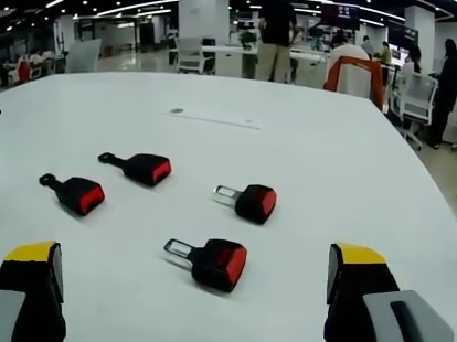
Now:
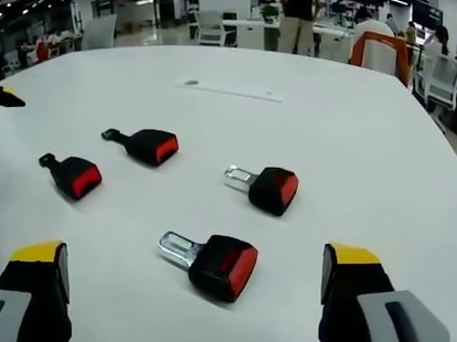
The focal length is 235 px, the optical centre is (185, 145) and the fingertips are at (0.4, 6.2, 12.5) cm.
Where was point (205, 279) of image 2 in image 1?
[206, 273]
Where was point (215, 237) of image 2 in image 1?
[212, 241]
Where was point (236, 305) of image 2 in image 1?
[233, 294]
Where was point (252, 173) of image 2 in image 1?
[236, 190]
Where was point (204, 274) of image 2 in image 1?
[205, 269]
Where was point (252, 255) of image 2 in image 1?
[243, 253]
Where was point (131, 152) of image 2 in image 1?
[128, 174]
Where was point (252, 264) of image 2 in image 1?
[243, 260]
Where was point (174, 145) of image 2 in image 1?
[168, 167]
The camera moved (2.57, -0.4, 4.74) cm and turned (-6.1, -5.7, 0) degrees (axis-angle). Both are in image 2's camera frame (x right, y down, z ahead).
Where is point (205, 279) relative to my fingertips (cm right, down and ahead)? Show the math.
In image 1: (206, 273)
Lens distortion: noticeable, but triangulation still works here
Without the rotation = (206, 273) rotated by (6.1, 5.7, 0) degrees = (228, 244)
Shift in y = 244 - 279 = -35 px
Pixels from centre = 244 - 145 = 99 px
Depth = (focal length * move down - pixels from centre * move ahead) / shift = (235 * (-0.4) - 99 * 4.74) / (-35) = (-94 - 469.26) / (-35) = -563.26 / (-35) = 16.1 cm
Right of the camera: about 1.6 cm
Down from the camera: about 10.4 cm
Offset = (right, down, depth) - fingertips = (1.6, 10.4, 16.1) - (0.4, 6.2, 12.5) = (1.2, 4.2, 3.6) cm
Is that point where the fingertips would close? no
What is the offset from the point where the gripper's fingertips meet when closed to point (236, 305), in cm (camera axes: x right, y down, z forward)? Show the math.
In image 1: (233, 294)
Lens distortion: noticeable, but triangulation still works here
Without the rotation = (233, 294) rotated by (6.1, 5.7, 0) degrees = (254, 264)
Shift in y = 264 - 305 = -41 px
Pixels from centre = 264 - 145 = 119 px
Depth = (focal length * move down - pixels from centre * move ahead) / shift = (235 * (-0.4) - 119 * 4.74) / (-41) = (-94 - 564.06) / (-41) = -658.06 / (-41) = 16.1 cm
Right of the camera: about 4.3 cm
Down from the camera: about 13.5 cm
Offset = (right, down, depth) - fingertips = (4.3, 13.5, 16.1) - (0.4, 6.2, 12.5) = (3.9, 7.3, 3.6) cm
Is that point where the fingertips would close? no
